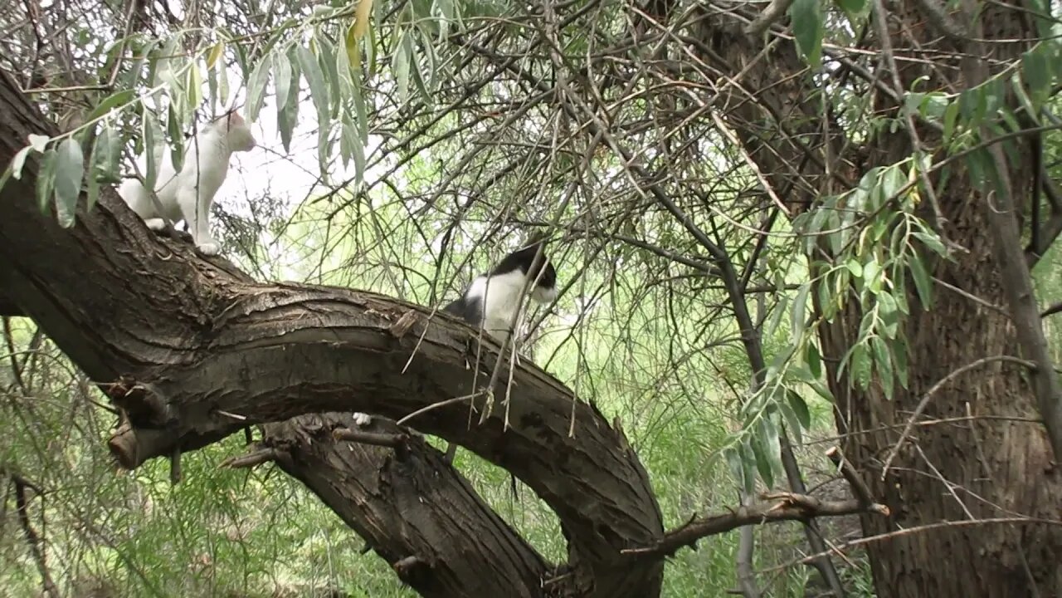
camera-to-white cat seen at (190, 178) distance:
218 cm.
extra depth of the surface at (378, 310) over the surface at (5, 253):
31 cm.
sensor-to-surface at (977, 337) distance:
198 cm.
depth of the surface at (146, 287):
171 cm.
